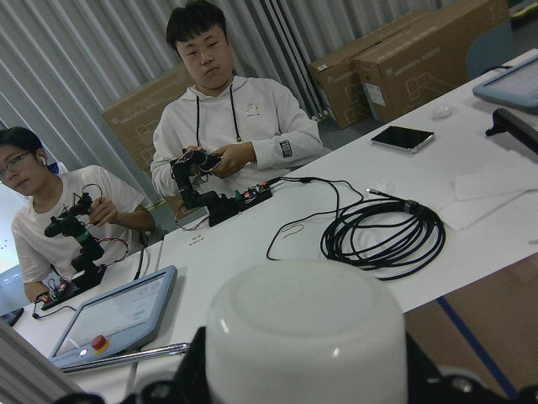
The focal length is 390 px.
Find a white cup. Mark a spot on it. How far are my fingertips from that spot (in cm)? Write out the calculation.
Where the fingertips would meet: pixel (299, 342), depth ≈ 16.0 cm
White cup: pixel (303, 332), depth ≈ 10.5 cm
Ahead = object depth - fingertip depth = 10.5 - 16.0 = -5.5 cm
Right of the fingertips ≈ -0.3 cm
Down from the fingertips ≈ -2.3 cm
Distance = √(ahead² + right² + down²) = √((-5.5)² + (-0.3)² + (-2.3)²) = 6.0 cm
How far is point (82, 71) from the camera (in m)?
2.934
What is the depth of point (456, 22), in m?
2.384
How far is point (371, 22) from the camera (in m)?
3.098
